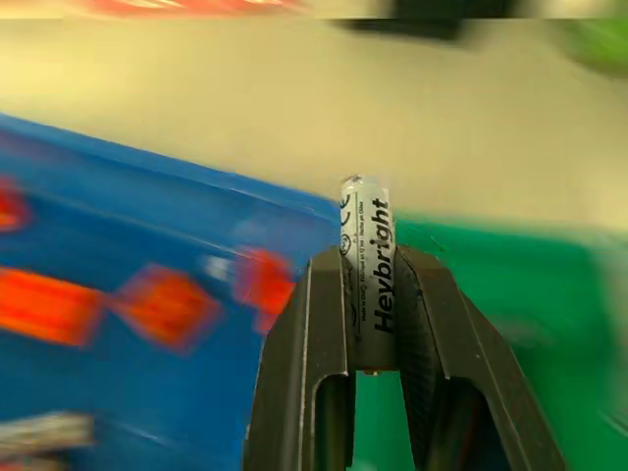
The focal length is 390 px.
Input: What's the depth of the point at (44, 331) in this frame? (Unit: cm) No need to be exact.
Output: 19 centimeters, roughly.
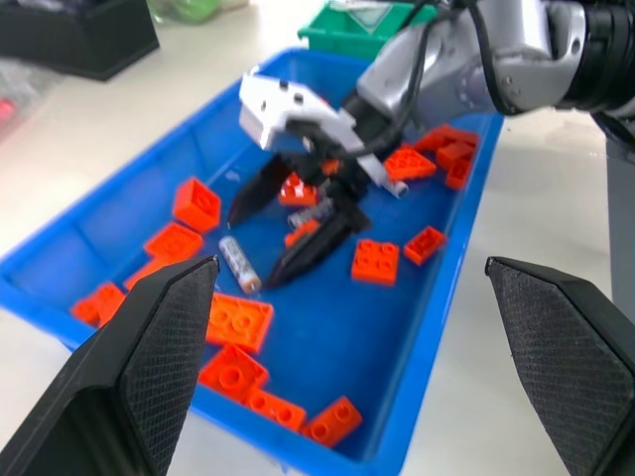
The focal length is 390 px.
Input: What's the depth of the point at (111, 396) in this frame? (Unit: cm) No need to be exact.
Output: 6 centimeters, roughly.
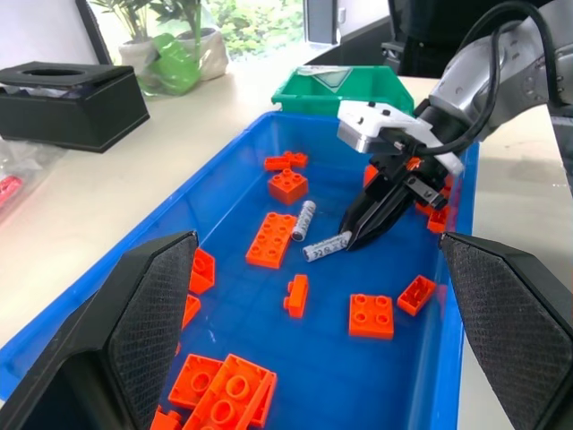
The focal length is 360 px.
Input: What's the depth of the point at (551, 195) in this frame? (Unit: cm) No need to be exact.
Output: 35 centimeters, roughly.
